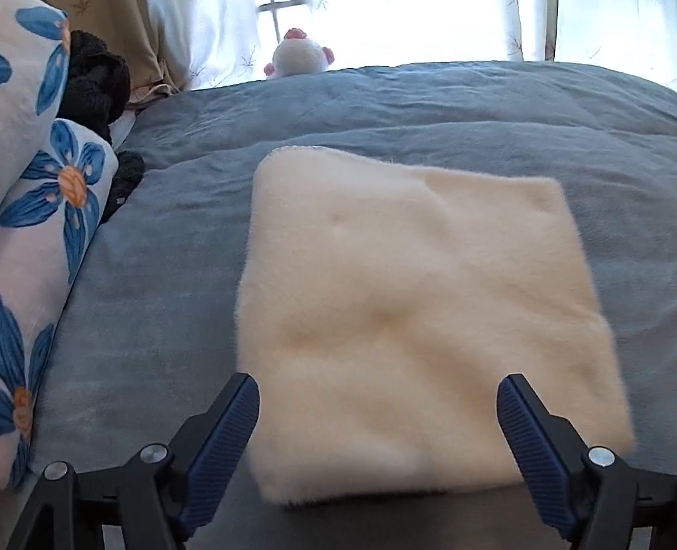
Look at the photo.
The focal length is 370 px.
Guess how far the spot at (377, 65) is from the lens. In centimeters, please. 87.1 cm
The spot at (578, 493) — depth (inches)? 2.2 in
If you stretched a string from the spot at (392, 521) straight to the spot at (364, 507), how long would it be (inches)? 1.0 in
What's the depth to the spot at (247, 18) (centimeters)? 82.5 cm
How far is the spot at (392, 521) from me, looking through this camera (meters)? 0.241 m
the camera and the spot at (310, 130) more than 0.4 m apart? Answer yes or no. Yes
